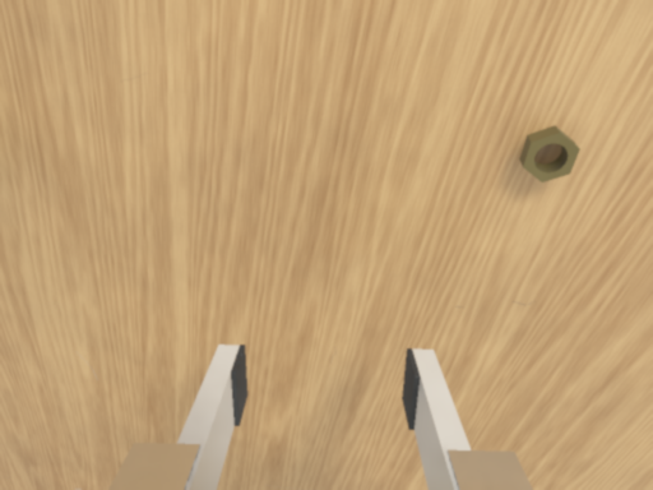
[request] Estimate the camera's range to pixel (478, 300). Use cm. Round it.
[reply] 20 cm
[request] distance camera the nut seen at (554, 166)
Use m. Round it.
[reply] 0.16 m
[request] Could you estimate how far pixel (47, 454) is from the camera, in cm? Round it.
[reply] 36 cm
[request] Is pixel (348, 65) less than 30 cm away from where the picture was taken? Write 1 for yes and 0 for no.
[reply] 1
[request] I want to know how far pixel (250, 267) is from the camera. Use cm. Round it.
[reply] 22 cm
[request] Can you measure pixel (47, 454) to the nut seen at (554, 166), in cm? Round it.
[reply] 42 cm
